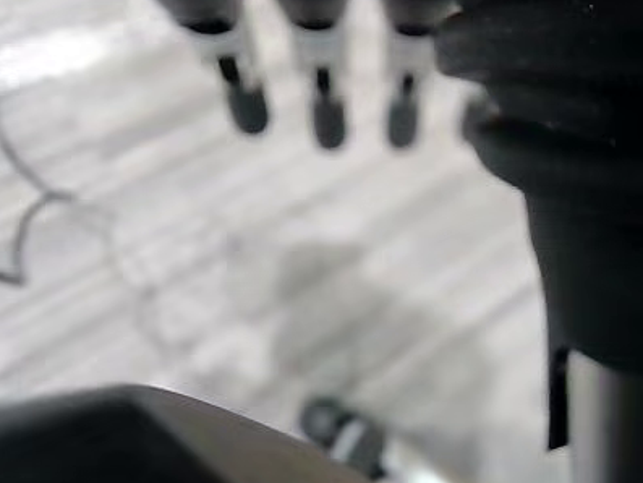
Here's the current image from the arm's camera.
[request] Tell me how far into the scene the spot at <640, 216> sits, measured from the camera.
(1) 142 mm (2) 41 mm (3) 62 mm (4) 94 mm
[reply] 3
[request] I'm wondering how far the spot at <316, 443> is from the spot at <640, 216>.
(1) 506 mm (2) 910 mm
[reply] 1
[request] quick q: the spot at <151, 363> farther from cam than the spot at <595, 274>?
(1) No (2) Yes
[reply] 2
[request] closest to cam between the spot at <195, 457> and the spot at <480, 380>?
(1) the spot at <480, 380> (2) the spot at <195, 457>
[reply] 2
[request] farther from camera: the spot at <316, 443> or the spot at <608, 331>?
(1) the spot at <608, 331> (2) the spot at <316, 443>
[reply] 2
